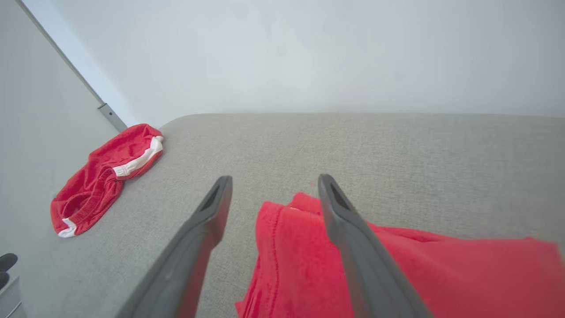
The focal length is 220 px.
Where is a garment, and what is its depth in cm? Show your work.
Location: (122, 159)
Endpoints: (54, 227), (152, 127)
Size in pixels = √((152 − 54)² + (227 − 127)²) = 140 px
Physical size ≈ 25.5 cm
Depth = focal length × physical size / size in pixels = 220 × 25.5 / 140 = 40.1 cm
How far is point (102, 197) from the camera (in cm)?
36.7
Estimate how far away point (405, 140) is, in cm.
27.8
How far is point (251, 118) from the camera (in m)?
0.463
